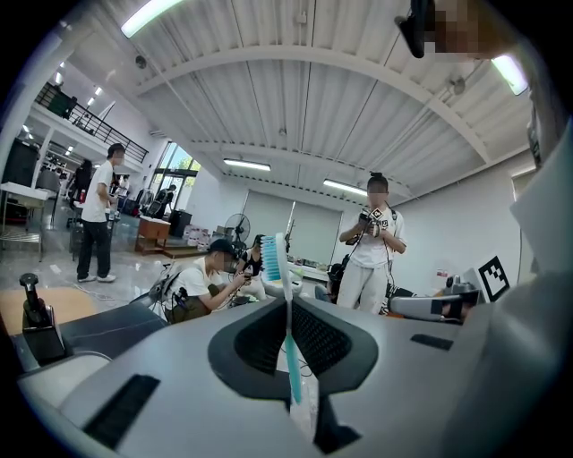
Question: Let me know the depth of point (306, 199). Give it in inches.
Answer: I'd estimate 166.4 inches.

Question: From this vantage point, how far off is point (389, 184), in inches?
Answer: Maybe 96.3 inches.

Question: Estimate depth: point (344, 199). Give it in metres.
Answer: Around 4.254 metres.

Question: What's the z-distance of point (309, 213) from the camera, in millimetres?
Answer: Somewhere near 4285 millimetres.

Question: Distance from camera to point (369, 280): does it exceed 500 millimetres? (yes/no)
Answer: Yes

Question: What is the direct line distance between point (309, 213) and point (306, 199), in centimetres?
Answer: roughly 44.0 centimetres

